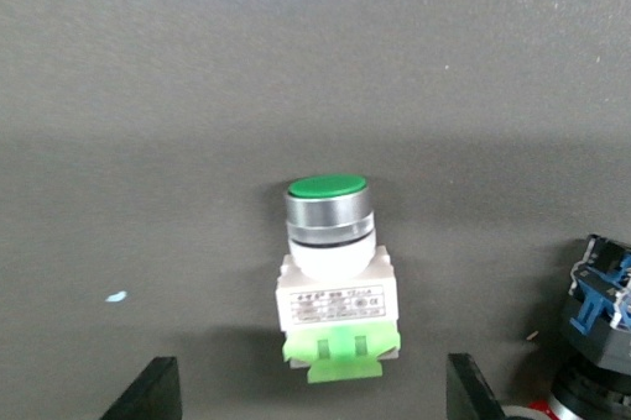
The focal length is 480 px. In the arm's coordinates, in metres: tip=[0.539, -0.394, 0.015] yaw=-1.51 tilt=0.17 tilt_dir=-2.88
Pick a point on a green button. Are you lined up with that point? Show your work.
Green button: pixel (334, 283)
Going straight down, the gripper lands at: (316, 354)
Offset right in the image ≈ 0.008 m
Offset up in the image ≈ 0.042 m
Image right, in the arm's axes = (cos(yaw), sin(yaw)) = (cos(-1.51), sin(-1.51)) = (0.061, -0.998)
Image up, in the arm's axes = (-sin(yaw), cos(yaw)) = (0.998, 0.061)
Move = offset right × image right + offset up × image up = 0.008 × (0.061, -0.998) + 0.042 × (0.998, 0.061) = (0.042, -0.005) m
Goal = tip + move = (0.539, -0.394) + (0.042, -0.005) = (0.581, -0.399) m
Distance to move = √(0.042² + (-0.005)²) = 0.042 m
Lined up (within 0.02 m)? 0.042 ≥ 0.02, so no
